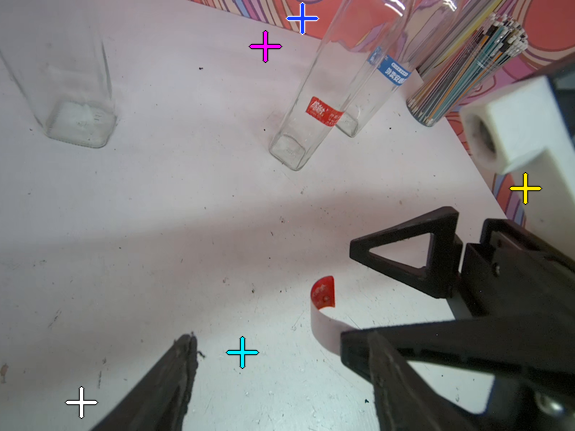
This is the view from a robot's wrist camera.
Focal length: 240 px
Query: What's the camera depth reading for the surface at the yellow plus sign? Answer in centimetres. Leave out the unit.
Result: 12
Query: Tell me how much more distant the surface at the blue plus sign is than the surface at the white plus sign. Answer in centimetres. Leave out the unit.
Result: 35
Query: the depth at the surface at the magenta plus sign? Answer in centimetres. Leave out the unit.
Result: 43
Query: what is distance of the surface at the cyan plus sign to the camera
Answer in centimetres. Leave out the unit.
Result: 22
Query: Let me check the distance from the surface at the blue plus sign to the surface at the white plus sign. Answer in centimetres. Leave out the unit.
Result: 65
